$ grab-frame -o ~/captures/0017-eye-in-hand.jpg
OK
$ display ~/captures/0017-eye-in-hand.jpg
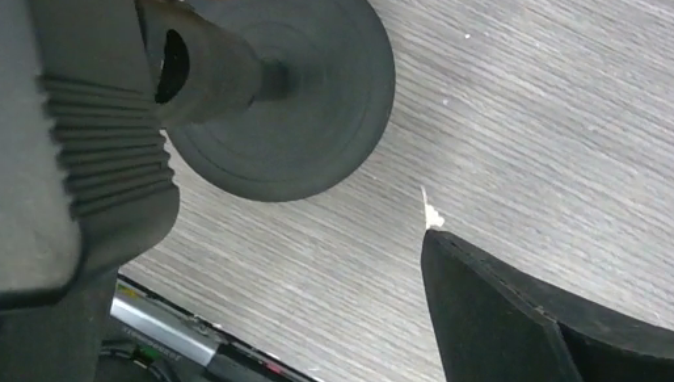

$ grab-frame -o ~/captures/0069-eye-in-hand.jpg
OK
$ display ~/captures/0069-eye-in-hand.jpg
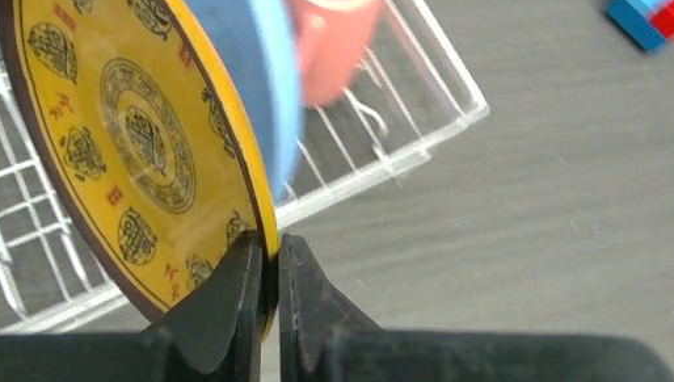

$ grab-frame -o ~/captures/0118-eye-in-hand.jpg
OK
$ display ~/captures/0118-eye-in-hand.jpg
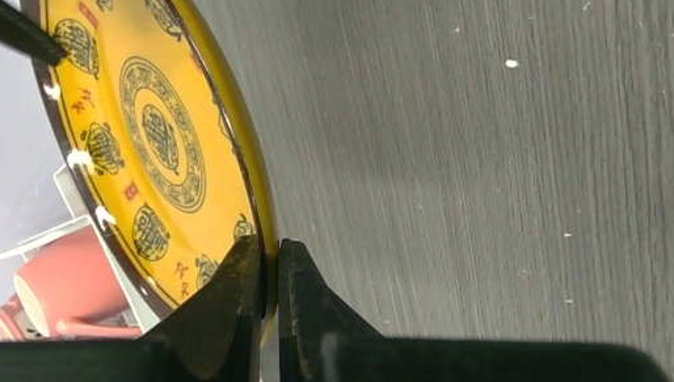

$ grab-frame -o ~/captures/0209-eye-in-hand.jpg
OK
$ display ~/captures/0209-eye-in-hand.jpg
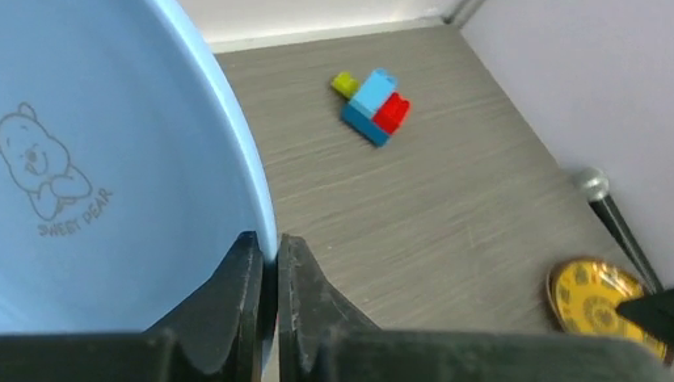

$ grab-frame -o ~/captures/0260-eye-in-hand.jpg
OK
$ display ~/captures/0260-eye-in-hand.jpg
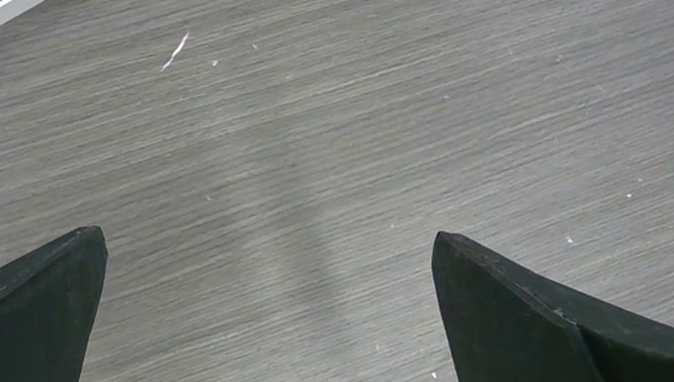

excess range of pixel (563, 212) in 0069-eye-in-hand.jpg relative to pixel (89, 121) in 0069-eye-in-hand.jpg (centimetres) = 29
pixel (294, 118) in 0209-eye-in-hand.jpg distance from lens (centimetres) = 66
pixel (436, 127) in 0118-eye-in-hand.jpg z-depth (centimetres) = 29
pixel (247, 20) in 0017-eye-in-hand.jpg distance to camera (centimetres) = 25
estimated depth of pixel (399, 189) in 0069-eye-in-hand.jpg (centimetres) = 47
